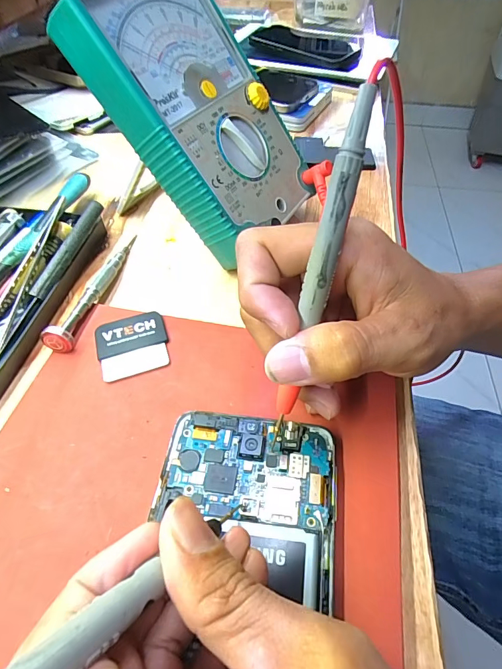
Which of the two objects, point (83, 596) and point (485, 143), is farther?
point (485, 143)

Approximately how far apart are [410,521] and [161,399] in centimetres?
13.2

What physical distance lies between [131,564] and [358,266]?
0.127 m

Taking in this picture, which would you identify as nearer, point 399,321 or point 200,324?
point 399,321

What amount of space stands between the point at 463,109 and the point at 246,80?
2.273 meters

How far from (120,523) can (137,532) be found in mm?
57

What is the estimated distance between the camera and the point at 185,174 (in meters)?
0.225

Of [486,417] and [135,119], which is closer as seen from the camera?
[135,119]

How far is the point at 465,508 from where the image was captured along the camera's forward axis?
0.336 m

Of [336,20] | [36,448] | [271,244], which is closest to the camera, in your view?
[271,244]

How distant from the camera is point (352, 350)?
0.460 feet

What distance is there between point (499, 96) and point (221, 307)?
1770 millimetres

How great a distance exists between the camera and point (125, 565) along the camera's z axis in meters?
0.117

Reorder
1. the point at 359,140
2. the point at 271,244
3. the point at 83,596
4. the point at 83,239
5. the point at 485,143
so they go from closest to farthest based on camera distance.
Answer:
the point at 83,596 < the point at 359,140 < the point at 271,244 < the point at 83,239 < the point at 485,143

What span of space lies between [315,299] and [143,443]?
0.367 ft

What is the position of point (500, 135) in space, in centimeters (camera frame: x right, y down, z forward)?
(106.2, -85.0, 159.6)

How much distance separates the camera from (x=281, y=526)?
0.534ft

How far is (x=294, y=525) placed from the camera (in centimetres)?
16.3

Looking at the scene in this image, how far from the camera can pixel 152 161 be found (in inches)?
9.08

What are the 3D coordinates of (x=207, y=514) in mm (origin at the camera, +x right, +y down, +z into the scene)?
(-18, 75, 169)

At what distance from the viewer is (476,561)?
33.3 centimetres

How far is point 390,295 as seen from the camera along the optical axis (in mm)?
159

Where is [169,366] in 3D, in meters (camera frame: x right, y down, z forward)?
(-0.045, 0.018, 0.222)
